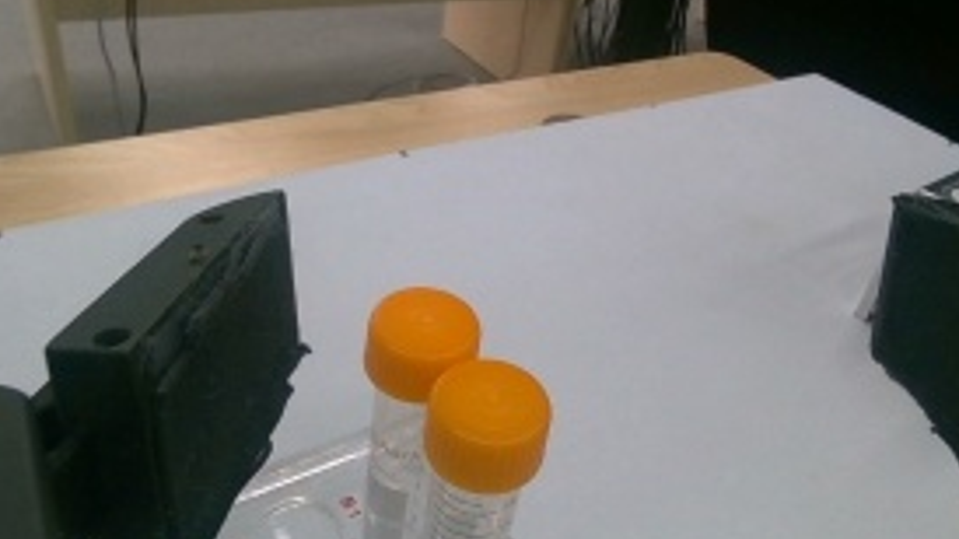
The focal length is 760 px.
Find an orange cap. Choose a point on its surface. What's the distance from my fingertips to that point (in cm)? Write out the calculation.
Where the fingertips would meet: at (574, 237), depth ~ 11.2 cm
Orange cap: at (488, 411), depth ~ 12.4 cm
Ahead = object depth - fingertip depth = 12.4 - 11.2 = 1.2 cm
Right of the fingertips ~ -1.3 cm
Down from the fingertips ~ 2.9 cm
Straight-line distance = sqrt(ahead**2 + right**2 + down**2) = sqrt(1.2**2 + (-1.3)**2 + 2.9**2) = 3.4 cm
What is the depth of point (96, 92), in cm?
167.3
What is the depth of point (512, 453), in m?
0.121
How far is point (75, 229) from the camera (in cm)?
33.7
